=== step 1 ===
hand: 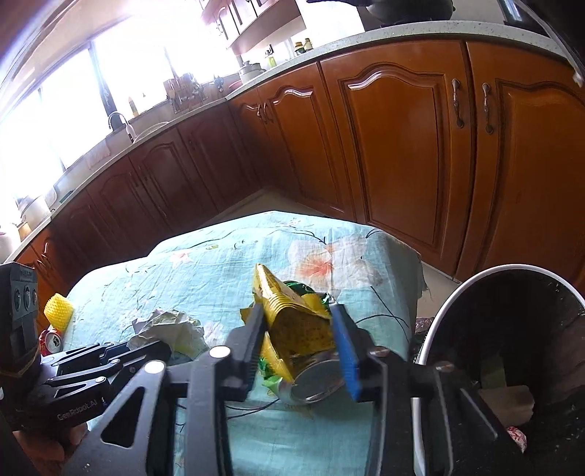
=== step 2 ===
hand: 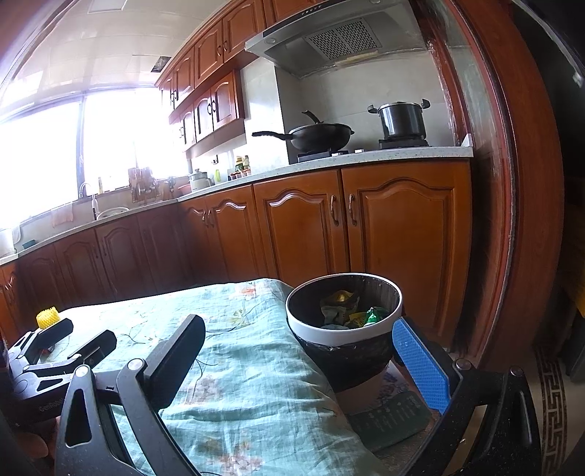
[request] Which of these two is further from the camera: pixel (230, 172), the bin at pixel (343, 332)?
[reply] Pixel (230, 172)
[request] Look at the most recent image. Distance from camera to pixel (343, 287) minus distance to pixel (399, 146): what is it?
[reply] About -30.2 cm
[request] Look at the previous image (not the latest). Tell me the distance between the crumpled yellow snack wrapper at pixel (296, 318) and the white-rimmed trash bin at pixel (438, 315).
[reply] About 9.7 cm
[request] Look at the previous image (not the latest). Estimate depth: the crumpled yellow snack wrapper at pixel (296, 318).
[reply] About 11.3 cm
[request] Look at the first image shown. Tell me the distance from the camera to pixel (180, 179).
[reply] About 118.2 cm
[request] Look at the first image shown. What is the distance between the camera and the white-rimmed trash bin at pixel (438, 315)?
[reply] About 12.6 cm
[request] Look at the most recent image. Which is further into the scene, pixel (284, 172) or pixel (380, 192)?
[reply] Pixel (284, 172)
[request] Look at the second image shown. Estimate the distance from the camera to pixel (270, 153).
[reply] About 126.0 cm
